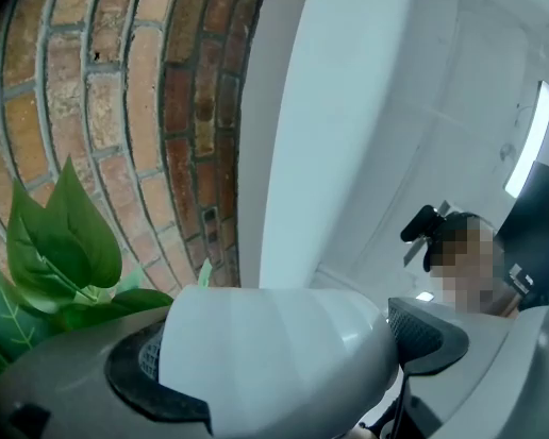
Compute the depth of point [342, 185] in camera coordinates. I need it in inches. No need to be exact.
41in
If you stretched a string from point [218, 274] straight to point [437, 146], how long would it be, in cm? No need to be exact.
223cm
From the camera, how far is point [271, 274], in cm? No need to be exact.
63cm
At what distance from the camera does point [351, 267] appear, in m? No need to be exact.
2.29m
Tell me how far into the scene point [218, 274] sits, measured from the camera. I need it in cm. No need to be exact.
59cm
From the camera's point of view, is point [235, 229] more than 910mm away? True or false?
false
